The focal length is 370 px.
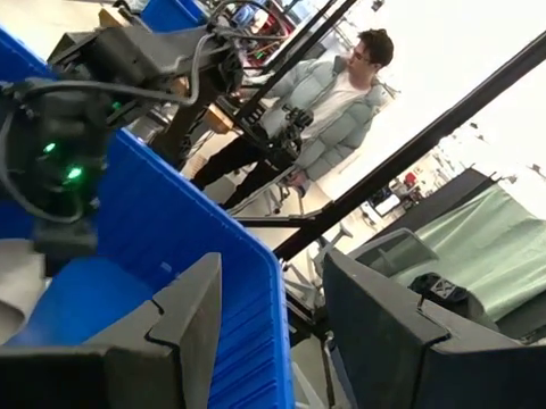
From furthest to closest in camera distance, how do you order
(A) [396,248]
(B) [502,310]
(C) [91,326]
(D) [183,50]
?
(A) [396,248], (B) [502,310], (C) [91,326], (D) [183,50]

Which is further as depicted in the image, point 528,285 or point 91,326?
point 528,285

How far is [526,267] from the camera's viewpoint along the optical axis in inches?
89.51

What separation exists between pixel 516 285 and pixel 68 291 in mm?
2396

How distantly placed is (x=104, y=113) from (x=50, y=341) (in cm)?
31.8

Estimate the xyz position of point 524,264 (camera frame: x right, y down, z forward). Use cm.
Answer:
(150.1, 35.8, 229.7)

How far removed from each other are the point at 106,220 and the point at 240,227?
221mm

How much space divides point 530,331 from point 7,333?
2.321 meters

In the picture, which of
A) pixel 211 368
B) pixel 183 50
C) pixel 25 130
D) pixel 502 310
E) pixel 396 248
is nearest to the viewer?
pixel 211 368

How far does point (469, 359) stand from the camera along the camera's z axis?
51mm

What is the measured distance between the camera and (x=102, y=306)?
543mm

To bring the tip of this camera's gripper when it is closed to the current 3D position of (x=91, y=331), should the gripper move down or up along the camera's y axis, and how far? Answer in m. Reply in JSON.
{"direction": "down", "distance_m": 0.159}

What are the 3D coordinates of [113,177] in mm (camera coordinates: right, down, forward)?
(-249, -42, 555)

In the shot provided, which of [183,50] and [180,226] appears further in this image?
[180,226]

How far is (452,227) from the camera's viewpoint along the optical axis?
2725 mm

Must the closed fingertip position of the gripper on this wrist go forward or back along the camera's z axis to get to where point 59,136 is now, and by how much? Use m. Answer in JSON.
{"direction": "forward", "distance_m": 0.188}

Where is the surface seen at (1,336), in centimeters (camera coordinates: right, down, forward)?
(-29.0, 14.2, 36.9)

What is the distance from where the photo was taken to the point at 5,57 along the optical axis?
0.458 metres

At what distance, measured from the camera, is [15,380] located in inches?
1.30

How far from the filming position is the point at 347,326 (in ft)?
0.293

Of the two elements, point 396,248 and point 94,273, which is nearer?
point 94,273

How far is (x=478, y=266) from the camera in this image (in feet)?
8.138

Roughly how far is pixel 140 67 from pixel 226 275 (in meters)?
0.395

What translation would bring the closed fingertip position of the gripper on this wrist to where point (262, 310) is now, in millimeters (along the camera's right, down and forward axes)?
(-19, 137, 434)

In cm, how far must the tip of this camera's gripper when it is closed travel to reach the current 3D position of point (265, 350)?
40.2

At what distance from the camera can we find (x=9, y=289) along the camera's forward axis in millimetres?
377

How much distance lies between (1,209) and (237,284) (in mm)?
383
